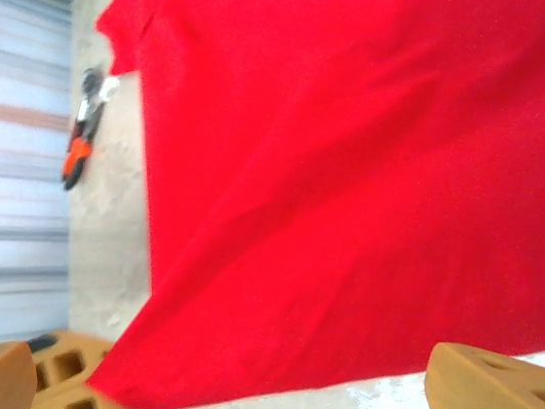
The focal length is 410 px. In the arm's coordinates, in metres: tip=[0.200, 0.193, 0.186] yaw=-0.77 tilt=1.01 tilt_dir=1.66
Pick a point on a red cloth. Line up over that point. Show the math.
Red cloth: pixel (350, 128)
Where the gripper would land: (485, 311)
Error right in the image ≈ -0.060 m
Error up in the image ≈ 0.102 m
Image right, in the arm's axes = (cos(yaw), sin(yaw)) = (cos(-0.77), sin(-0.77)) = (0.718, -0.696)
Image up, in the arm's axes = (-sin(yaw), cos(yaw)) = (0.696, 0.718)
Move = error right * image right + error up * image up = -0.060 * (0.718, -0.696) + 0.102 * (0.696, 0.718) = (0.028, 0.115) m
Goal = tip + move = (0.200, 0.193) + (0.028, 0.115) = (0.228, 0.308) m
Length of the move = sqrt(0.028^2 + 0.115^2) = 0.118 m
Lined up already (within 0.02 m)? 0.118 >= 0.02, so no
